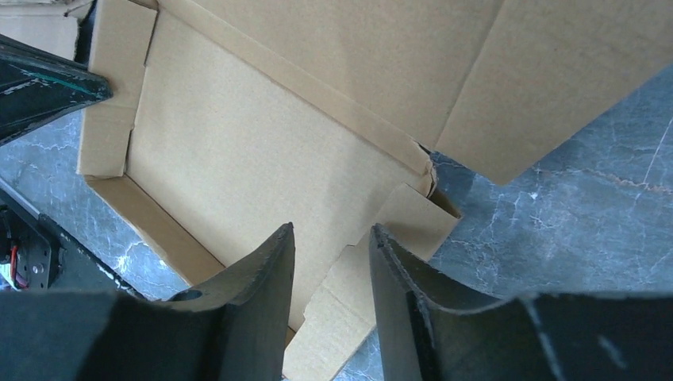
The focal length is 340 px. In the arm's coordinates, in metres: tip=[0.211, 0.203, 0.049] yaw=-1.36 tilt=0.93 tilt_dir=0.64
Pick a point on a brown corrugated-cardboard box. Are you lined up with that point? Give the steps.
Brown corrugated-cardboard box: pixel (267, 121)
Where the gripper would land if lowered vertically: (365, 218)
Gap right in the picture ~ -0.057 m
Gap up in the picture ~ 0.054 m
Picture right, in the arm's axes = (cos(yaw), sin(yaw)) = (cos(-1.36), sin(-1.36)) = (0.209, -0.978)
Picture up, in the arm's axes = (-sin(yaw), cos(yaw)) = (0.978, 0.209)
Move = gap right * picture right + gap up * picture up = -0.057 * (0.209, -0.978) + 0.054 * (0.978, 0.209) = (0.041, 0.067) m
Goal = tip + move = (0.211, 0.203) + (0.041, 0.067) = (0.252, 0.270) m
Length of the move = sqrt(0.041**2 + 0.067**2) = 0.079 m
Lined up (within 0.02 m)? 0.079 >= 0.02, so no
